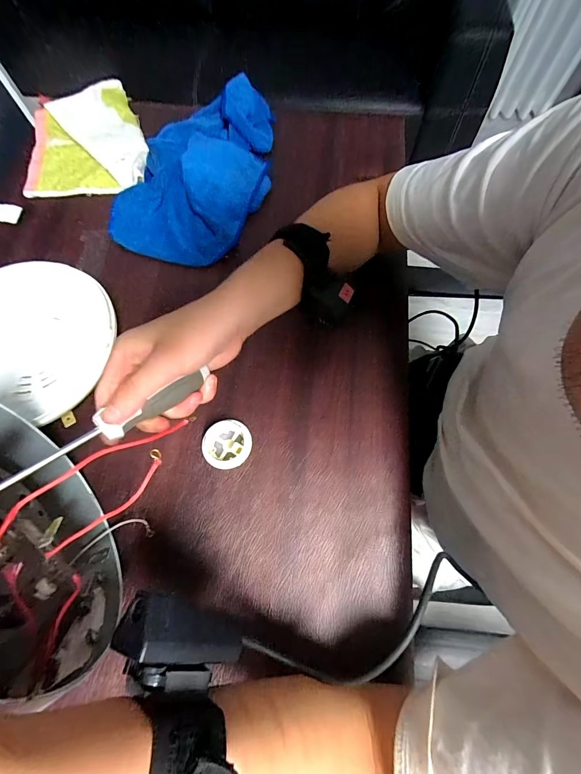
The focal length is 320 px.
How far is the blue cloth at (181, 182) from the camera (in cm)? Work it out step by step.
Edge pixels: (244, 73), (136, 254)
Actual size ≈ 29.5 cm
Apparent size = √((244 - 136)² + (254 - 73)²) = 211 px
Depth = focal length × actual size / apparent size = 320 × 29.5 / 211 = 44.7 cm
